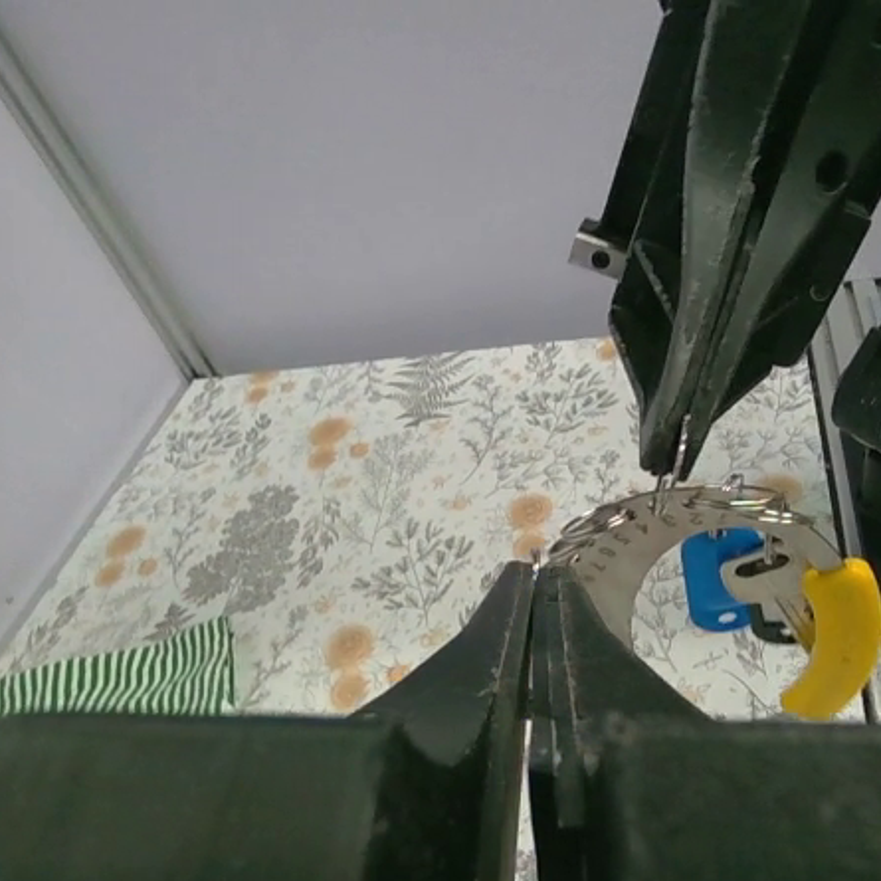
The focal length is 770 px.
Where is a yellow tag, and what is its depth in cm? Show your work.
Position in the image: (846, 638)
Endpoints: (796, 632), (880, 647)
Size in the image = √((880 - 796)² + (647 - 632)²) = 85 px
Real size ≈ 2.1 cm
Distance = focal length · real size / size in the image = 770 · 2.1 / 85 = 19.0 cm
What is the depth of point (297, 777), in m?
0.032
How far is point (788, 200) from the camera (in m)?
0.178
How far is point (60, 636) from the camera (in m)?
0.670
